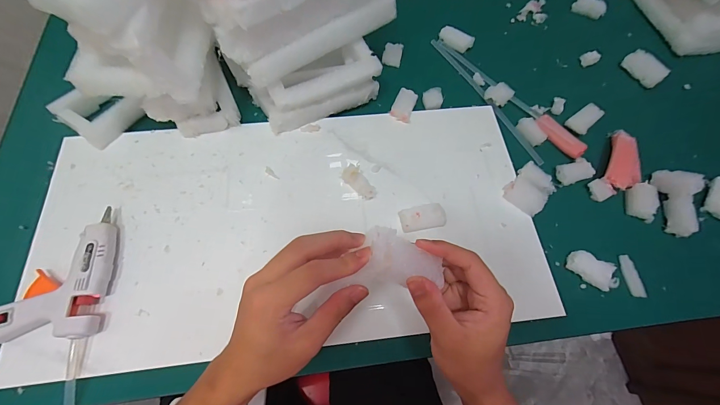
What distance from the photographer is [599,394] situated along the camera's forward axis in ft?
3.212

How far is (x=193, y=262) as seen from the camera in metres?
0.374

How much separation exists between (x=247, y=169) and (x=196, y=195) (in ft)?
0.230

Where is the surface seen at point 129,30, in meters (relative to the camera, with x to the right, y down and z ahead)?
(-0.206, -0.154, 0.291)

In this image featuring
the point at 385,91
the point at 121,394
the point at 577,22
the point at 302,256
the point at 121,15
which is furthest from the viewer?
the point at 577,22

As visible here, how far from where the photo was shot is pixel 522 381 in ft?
3.262

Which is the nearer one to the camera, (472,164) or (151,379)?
(151,379)

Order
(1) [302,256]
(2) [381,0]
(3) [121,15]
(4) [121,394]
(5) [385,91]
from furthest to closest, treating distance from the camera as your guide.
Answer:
(5) [385,91] > (2) [381,0] > (4) [121,394] > (3) [121,15] > (1) [302,256]

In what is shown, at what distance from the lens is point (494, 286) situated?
0.815 feet

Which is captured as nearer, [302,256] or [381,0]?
[302,256]

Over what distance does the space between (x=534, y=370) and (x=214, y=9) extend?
1205 millimetres

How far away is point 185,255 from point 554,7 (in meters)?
0.702

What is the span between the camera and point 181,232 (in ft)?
1.271

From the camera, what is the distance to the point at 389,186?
42.1 centimetres

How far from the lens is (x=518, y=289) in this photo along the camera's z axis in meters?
0.374

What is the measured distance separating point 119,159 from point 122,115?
0.202 feet

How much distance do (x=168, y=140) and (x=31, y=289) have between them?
0.717 feet

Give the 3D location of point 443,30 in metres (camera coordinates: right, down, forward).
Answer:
(0.136, -0.281, 0.531)

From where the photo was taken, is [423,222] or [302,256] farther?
[423,222]

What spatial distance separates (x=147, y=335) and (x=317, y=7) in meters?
0.407

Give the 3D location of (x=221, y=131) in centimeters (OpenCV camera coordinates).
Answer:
(-19.0, -9.7, 44.3)

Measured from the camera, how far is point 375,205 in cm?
40.9

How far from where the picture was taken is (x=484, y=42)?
1.767ft
